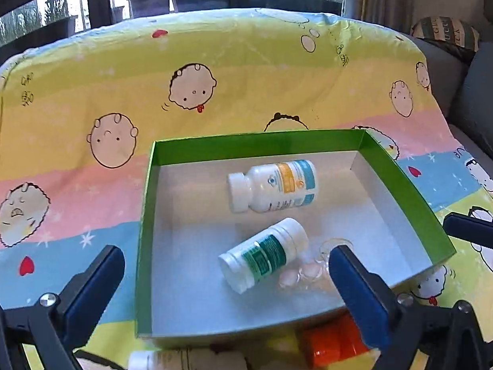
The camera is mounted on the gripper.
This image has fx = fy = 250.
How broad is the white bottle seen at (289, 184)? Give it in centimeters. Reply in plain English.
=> Edge to edge, the white bottle seen at (289, 184) spans 4.8 cm.
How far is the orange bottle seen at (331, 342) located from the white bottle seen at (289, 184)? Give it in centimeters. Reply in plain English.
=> The straight-line distance between the orange bottle seen at (331, 342) and the white bottle seen at (289, 184) is 15.8 cm.
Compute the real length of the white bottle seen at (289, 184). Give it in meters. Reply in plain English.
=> Judging from the image, the white bottle seen at (289, 184) is about 0.094 m long.
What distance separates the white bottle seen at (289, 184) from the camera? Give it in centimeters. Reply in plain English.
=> The white bottle seen at (289, 184) sits 24.7 cm from the camera.
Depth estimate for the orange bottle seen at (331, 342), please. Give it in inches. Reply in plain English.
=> The orange bottle seen at (331, 342) is at a depth of 5.4 in.
